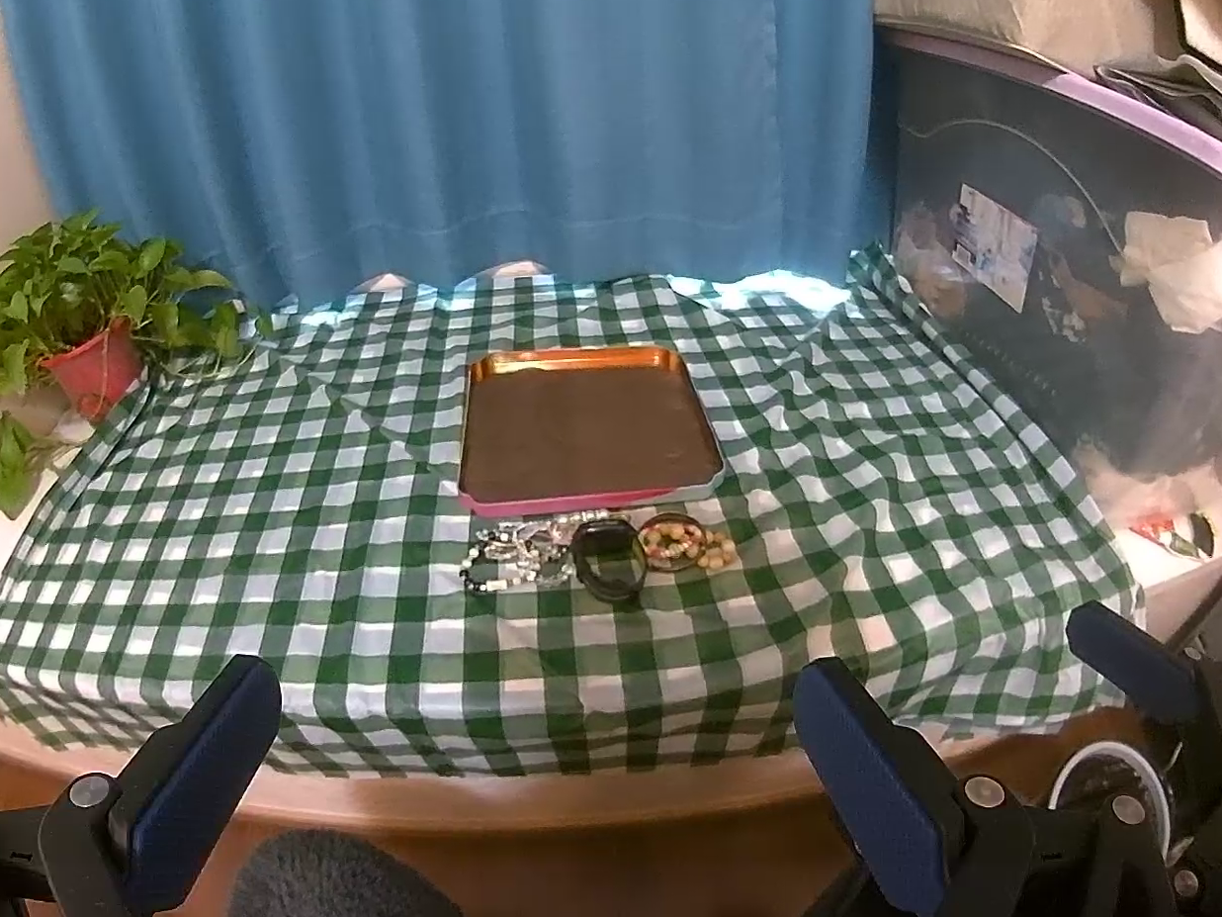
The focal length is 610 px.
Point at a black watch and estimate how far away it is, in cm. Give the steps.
Pixel: (610, 558)
Edge pixels: (595, 519), (622, 604)
Apparent size = √((622 - 595)² + (604 - 519)²) = 89 px
Actual size ≈ 7.5 cm
Distance = focal length × actual size / apparent size = 610 × 7.5 / 89 = 51.4 cm
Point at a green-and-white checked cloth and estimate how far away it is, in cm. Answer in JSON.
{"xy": [334, 600], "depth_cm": 49.3}
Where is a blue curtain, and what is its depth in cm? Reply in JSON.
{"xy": [431, 56], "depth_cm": 63.7}
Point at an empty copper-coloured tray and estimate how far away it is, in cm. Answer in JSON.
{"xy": [695, 413], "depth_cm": 64.2}
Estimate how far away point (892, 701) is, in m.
0.43
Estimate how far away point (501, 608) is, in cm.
47.7
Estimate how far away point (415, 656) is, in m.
0.45
